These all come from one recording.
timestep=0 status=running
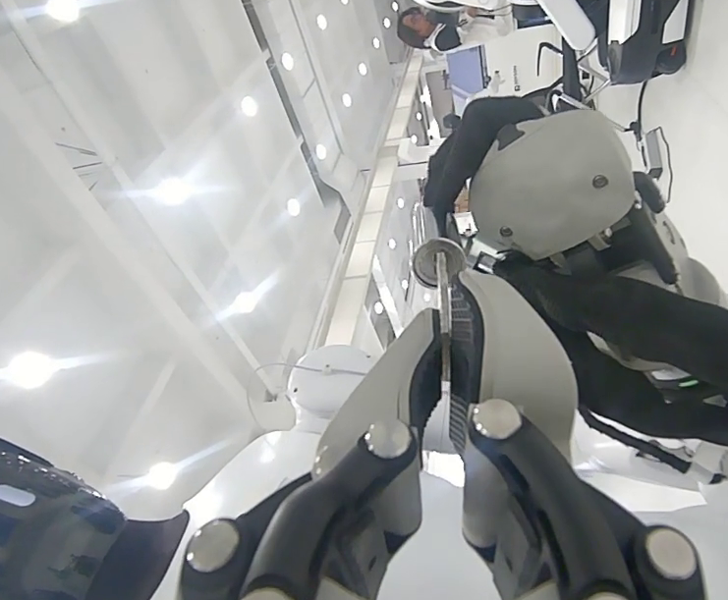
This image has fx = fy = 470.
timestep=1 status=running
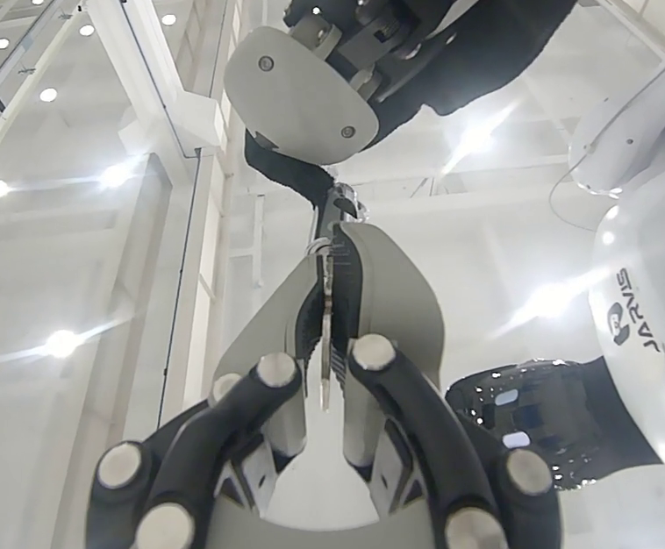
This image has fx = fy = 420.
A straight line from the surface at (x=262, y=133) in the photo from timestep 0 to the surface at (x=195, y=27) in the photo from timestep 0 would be 1.2 meters long.
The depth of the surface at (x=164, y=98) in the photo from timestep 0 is 4.3 meters.
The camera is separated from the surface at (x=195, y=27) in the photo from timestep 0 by 4.5 meters.
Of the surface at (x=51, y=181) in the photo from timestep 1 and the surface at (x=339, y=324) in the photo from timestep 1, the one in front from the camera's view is the surface at (x=339, y=324) in the photo from timestep 1.
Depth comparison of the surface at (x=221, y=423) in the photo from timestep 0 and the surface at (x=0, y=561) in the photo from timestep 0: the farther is the surface at (x=221, y=423) in the photo from timestep 0.
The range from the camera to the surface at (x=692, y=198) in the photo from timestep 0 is 1.7 meters.
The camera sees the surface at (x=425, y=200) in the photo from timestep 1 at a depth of 4.5 meters.
